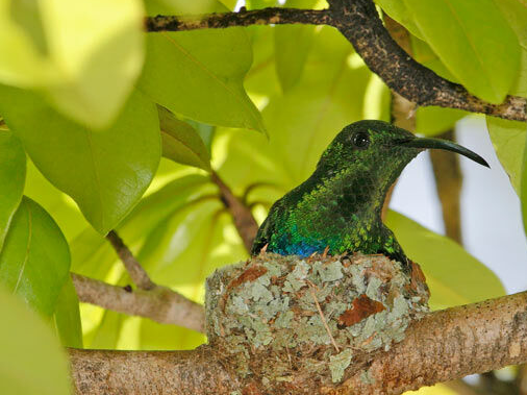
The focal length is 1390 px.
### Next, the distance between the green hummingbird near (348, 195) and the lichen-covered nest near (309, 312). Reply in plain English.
Approximately 0.068 m.

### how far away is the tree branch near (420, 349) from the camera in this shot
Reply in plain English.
0.352 m from the camera.

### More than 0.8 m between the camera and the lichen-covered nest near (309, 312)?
Nope

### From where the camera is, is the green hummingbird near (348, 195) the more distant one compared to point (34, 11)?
Yep

